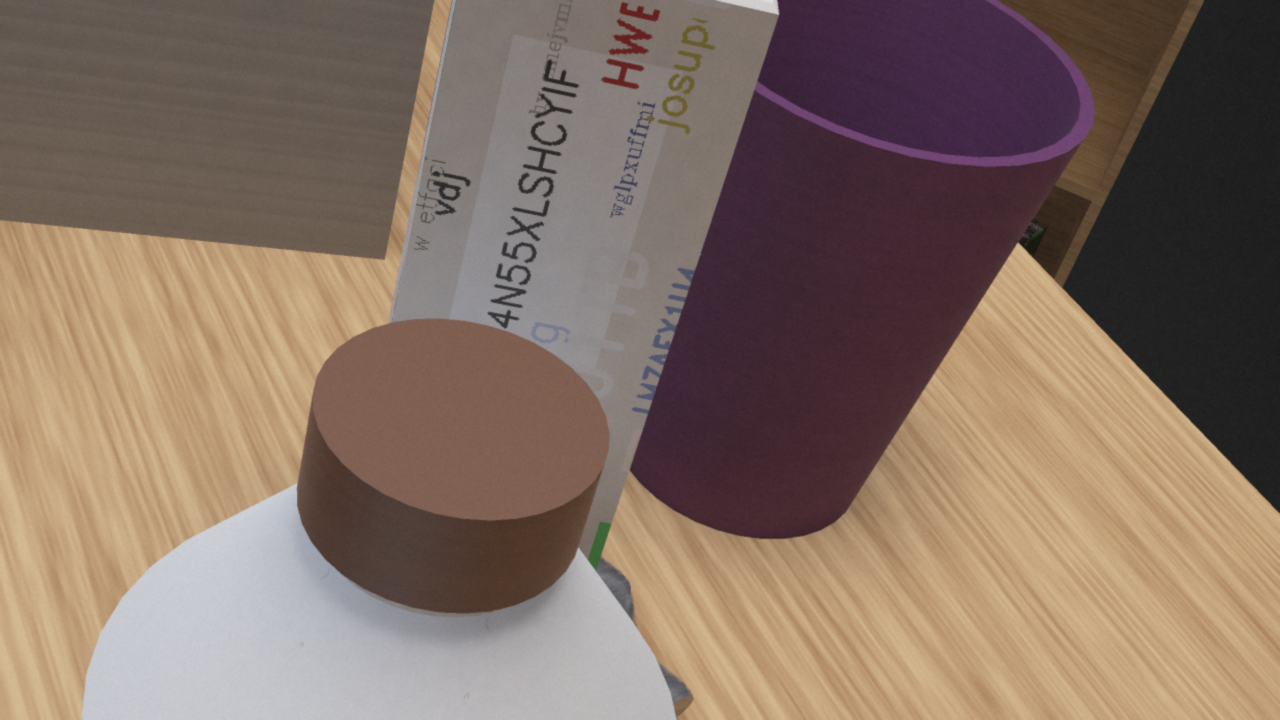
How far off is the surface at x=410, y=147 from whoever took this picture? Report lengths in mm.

483

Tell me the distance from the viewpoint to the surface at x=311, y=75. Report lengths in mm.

402

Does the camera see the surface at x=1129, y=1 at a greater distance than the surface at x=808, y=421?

Yes.

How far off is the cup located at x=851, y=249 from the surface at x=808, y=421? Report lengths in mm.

49

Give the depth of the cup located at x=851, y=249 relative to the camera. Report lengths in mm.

331

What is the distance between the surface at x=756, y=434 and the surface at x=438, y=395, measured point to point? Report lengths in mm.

201

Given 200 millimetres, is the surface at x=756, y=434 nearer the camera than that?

No.

